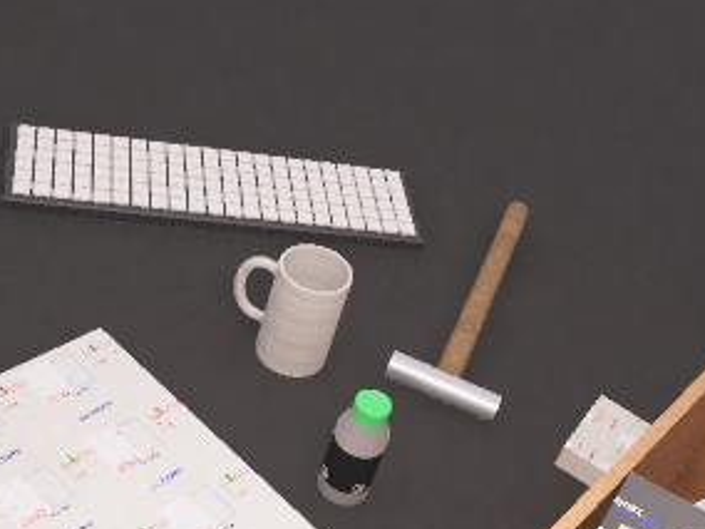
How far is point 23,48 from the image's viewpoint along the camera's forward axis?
1.456 m

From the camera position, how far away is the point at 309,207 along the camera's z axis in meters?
1.334

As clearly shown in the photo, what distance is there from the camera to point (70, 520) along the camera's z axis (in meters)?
0.921

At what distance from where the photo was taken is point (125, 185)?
1.285 metres

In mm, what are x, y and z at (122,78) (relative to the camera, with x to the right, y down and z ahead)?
(-266, -217, 1461)

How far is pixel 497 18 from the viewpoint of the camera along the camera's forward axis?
1836 millimetres

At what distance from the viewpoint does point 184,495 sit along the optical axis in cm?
96.2

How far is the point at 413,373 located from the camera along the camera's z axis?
1170mm

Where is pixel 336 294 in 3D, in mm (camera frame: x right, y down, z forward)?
(-14, 26, 1103)

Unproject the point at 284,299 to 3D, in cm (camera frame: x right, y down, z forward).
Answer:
(-6.0, 3.0, 111.1)

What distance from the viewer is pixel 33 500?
0.926 metres

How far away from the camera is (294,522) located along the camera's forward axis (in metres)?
0.967
